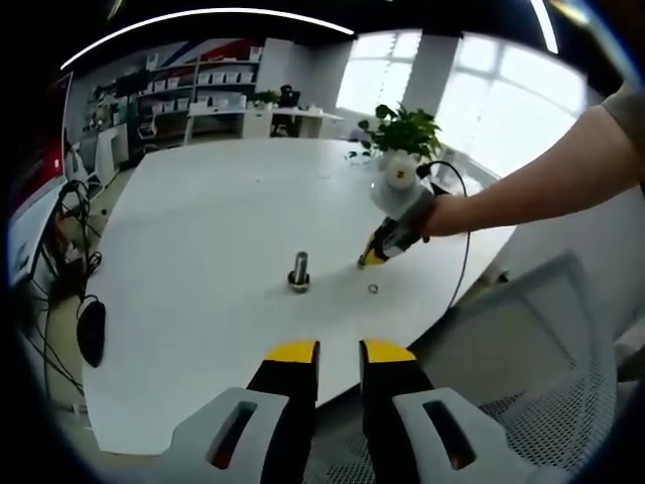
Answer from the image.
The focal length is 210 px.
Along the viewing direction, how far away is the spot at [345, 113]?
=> Roughly 3.574 meters.
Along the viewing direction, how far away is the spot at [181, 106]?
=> Roughly 2.941 meters.
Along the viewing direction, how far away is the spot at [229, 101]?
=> Roughly 2.318 meters.
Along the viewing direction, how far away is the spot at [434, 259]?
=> Roughly 0.493 meters.
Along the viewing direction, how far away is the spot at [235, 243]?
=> Roughly 0.384 meters.
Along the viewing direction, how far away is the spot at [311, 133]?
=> Roughly 3.214 meters.
